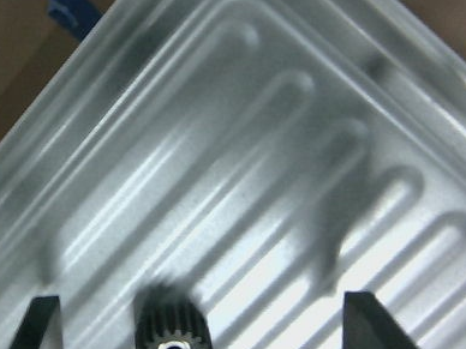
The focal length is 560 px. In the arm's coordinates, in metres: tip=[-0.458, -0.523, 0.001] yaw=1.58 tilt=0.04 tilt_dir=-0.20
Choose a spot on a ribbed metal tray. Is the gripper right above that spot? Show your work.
Ribbed metal tray: at (261, 138)
Going straight down, the gripper lands at: (199, 314)
Offset right in the picture ≈ 0.016 m
Offset up in the picture ≈ 0.052 m
Picture right, in the arm's axes = (cos(yaw), sin(yaw)) = (cos(1.58), sin(1.58)) = (-0.009, 1.000)
Picture up, in the arm's axes = (-sin(yaw), cos(yaw)) = (-1.000, -0.009)
Move = offset right · picture right + offset up · picture up = 0.016 · (-0.009, 1.000) + 0.052 · (-1.000, -0.009) = (-0.052, 0.016) m
Target = tip + move = (-0.458, -0.523) + (-0.052, 0.016) = (-0.510, -0.507) m
Length of the move = √((-0.052)² + 0.016²) = 0.054 m
Lined up (within 0.02 m)? 0.054 ≥ 0.02, so no
